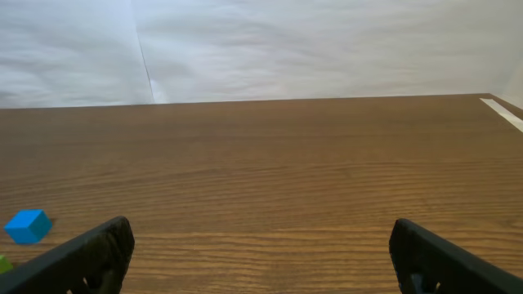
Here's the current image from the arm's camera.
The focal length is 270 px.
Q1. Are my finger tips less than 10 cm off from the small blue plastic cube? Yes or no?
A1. no

